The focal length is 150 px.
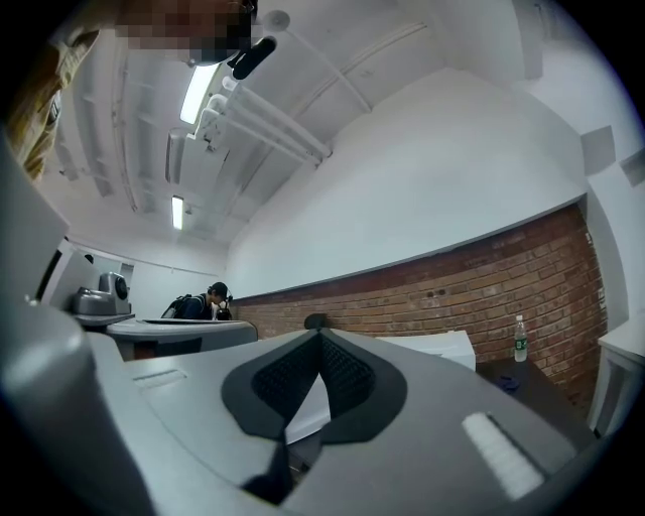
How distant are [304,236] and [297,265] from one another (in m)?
0.307

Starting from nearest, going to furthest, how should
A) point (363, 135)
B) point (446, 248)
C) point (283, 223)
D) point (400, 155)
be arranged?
point (446, 248), point (400, 155), point (363, 135), point (283, 223)

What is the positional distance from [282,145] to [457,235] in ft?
5.848

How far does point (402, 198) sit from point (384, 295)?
66.8 centimetres

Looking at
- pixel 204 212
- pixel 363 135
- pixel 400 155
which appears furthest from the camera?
pixel 204 212

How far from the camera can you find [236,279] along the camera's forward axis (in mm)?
2919

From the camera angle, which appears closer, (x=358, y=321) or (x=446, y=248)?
(x=446, y=248)

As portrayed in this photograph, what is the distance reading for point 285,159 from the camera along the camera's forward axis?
1.852 meters

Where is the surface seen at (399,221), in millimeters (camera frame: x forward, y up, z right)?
(884, 216, 485)

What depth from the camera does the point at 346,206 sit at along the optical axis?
122.3 cm

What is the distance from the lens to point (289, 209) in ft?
6.144

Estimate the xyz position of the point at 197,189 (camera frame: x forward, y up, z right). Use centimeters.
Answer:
(167.6, 91.8, -174.7)

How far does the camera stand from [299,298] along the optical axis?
1.617 m

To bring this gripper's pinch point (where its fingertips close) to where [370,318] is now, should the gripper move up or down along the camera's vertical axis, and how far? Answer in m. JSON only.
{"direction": "down", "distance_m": 0.406}

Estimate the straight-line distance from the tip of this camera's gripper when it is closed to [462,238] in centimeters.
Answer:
89.9

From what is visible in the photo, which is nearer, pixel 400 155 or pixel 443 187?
pixel 443 187

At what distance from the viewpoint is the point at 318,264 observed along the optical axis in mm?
1319

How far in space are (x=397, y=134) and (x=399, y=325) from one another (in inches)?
56.87

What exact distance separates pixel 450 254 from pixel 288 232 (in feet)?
5.159

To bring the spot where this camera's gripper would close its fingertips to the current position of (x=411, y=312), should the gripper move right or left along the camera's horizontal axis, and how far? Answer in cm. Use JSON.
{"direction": "right", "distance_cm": 56.7}

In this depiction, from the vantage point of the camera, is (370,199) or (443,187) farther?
(370,199)

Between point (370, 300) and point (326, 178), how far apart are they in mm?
1249

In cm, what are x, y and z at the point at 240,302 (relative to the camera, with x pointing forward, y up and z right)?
(289.4, -99.0, -171.4)

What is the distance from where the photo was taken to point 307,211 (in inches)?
62.52

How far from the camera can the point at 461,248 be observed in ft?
2.325

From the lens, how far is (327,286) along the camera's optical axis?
138.1 cm

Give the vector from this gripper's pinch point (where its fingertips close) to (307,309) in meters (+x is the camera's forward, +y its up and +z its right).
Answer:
(1.390, -0.500, -0.139)
